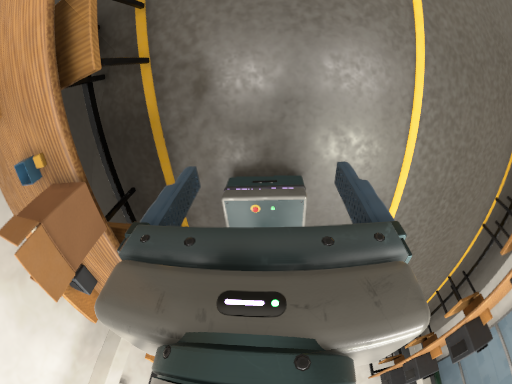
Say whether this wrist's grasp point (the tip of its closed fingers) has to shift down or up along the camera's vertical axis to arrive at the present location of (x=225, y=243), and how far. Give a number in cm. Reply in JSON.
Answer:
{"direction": "down", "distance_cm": 3.2}

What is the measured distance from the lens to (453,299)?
91.20 inches

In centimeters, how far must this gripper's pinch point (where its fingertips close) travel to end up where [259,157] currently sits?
105.2

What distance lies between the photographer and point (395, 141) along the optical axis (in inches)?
41.81

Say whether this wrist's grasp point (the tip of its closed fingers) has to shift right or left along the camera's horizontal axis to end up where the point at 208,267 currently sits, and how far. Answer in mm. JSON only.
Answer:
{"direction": "left", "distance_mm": 24}

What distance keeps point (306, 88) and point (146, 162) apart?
1092 millimetres

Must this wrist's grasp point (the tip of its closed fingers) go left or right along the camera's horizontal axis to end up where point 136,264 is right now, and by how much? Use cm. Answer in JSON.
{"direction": "left", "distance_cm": 5.1}

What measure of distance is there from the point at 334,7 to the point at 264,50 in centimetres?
45.3

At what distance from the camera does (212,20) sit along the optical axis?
795 mm

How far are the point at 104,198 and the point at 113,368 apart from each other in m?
2.211

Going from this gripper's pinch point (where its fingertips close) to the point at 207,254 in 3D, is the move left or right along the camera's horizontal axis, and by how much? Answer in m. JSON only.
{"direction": "left", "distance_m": 0.025}

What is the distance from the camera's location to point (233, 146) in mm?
1172

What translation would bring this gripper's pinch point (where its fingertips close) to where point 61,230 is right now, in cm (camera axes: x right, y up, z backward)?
(-51.4, -11.4, -20.5)

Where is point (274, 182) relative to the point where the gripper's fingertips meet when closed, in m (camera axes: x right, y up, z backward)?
(0.094, 0.038, -0.987)

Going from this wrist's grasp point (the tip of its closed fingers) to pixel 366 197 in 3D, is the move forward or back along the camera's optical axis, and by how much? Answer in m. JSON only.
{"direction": "back", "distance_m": 0.054}

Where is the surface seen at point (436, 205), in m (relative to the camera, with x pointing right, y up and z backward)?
(1.501, -0.112, -1.277)

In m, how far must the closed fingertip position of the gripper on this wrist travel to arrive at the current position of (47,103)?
0.670

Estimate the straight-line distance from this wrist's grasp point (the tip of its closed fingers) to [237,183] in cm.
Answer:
101.3

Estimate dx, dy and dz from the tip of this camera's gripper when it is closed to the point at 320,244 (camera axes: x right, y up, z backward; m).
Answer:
(0.014, -0.032, 0.095)

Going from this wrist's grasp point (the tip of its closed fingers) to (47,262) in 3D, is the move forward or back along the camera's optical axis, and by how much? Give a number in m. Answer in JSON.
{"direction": "forward", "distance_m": 0.139}
